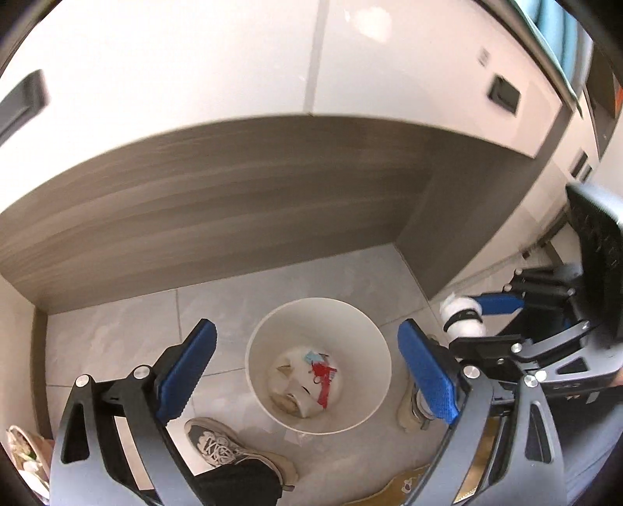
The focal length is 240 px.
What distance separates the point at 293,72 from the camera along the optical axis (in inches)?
4.62

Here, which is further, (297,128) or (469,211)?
(469,211)

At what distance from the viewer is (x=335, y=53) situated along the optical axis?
4.38 inches

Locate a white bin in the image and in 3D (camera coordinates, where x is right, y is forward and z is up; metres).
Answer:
(374, 339), at (0.119, 0.411, -0.146)

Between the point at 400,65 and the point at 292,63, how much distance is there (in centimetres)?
8.3

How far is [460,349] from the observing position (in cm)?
12.5

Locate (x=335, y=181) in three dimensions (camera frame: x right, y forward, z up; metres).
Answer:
(0.061, 0.542, 0.182)

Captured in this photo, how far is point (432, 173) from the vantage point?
0.613 m

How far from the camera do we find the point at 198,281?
0.695 m

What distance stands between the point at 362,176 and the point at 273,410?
1.819 feet

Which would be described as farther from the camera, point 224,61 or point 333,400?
point 333,400

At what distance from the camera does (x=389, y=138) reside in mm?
472

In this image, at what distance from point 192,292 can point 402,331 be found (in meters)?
0.713

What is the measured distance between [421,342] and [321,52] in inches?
6.73

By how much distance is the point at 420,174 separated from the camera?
603mm

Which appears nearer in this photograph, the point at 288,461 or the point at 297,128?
the point at 297,128

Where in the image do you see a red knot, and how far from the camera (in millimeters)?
(322, 380), 568 millimeters

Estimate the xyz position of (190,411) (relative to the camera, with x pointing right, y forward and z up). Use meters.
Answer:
(-0.315, 0.485, -0.405)

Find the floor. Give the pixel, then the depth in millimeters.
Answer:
(117, 335), 555 millimeters

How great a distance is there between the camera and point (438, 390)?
0.224ft
